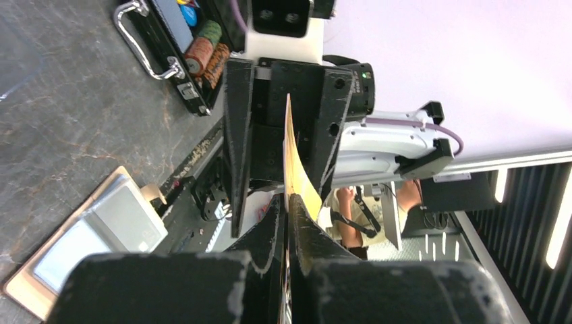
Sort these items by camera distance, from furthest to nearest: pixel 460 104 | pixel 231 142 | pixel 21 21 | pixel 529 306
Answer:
pixel 529 306 > pixel 460 104 > pixel 21 21 > pixel 231 142

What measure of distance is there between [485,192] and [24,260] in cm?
113.3

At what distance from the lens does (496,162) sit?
0.807m

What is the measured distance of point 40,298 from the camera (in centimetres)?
23.9

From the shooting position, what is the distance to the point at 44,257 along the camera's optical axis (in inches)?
9.49

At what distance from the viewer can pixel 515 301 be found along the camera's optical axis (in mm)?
3534

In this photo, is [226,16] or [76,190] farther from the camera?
[226,16]

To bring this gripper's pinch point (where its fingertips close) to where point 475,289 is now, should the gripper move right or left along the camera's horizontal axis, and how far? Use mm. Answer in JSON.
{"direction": "right", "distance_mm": 22}

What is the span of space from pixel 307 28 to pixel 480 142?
0.782 metres

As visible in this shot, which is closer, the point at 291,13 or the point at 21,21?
the point at 291,13

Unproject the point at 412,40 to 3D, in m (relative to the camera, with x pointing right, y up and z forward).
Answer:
(0.285, 0.289, 0.681)

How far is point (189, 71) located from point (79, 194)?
275 mm

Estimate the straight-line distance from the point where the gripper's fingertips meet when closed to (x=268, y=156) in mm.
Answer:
101

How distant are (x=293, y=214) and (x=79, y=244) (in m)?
0.263

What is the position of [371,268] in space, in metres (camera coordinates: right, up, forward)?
(0.009, -0.012, 0.032)

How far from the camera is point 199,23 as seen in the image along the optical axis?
556 mm

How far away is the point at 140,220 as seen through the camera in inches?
13.34

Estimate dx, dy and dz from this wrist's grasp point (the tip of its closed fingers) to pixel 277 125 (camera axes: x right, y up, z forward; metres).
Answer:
(-0.009, 0.048, 0.086)

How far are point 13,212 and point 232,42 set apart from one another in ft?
1.693

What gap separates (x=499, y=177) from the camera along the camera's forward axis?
3.565 metres

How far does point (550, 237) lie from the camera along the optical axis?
9.472ft

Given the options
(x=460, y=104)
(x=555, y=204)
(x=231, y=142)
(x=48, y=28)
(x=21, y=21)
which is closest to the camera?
(x=231, y=142)

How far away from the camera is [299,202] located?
130 millimetres

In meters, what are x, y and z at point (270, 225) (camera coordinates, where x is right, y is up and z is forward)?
(-0.007, -0.021, 0.100)

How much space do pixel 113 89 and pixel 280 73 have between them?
24.7cm

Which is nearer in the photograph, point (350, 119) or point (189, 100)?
point (350, 119)

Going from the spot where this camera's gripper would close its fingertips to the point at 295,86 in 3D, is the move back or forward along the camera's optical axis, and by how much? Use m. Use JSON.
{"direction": "forward", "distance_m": 0.073}
